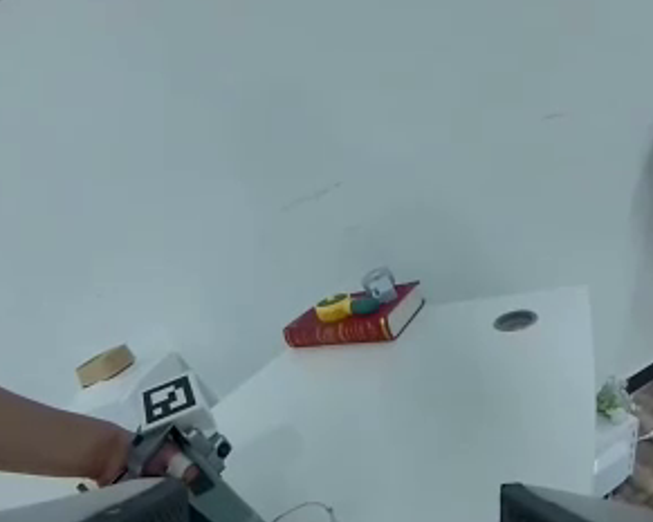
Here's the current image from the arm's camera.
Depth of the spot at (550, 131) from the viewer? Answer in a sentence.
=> Its depth is about 87.1 cm.
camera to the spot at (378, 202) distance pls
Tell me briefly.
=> Roughly 88.2 cm from the viewpoint.
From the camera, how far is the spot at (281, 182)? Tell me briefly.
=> 86.8 cm from the camera.
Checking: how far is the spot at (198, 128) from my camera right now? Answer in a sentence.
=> I'd estimate 84.6 cm.
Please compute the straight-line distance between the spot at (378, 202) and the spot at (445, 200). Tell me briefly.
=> ~18.4 cm
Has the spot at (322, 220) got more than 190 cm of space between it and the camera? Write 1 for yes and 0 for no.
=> 0
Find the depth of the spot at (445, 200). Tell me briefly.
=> Somewhere near 88.7 cm.
